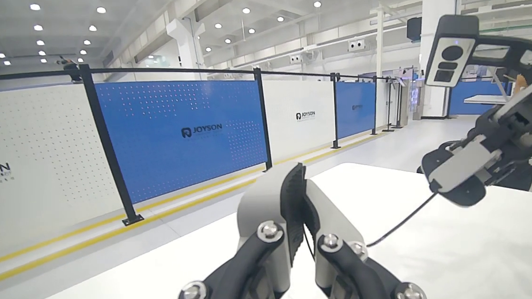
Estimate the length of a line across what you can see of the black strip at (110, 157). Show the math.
True size: about 113.0 cm
Opposite edges: (79, 69), (134, 223)
Apparent size = sqrt((134 - 79)^2 + (223 - 69)^2) = 164 px
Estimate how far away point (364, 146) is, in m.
3.66
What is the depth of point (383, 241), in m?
0.38
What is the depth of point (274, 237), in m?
0.09
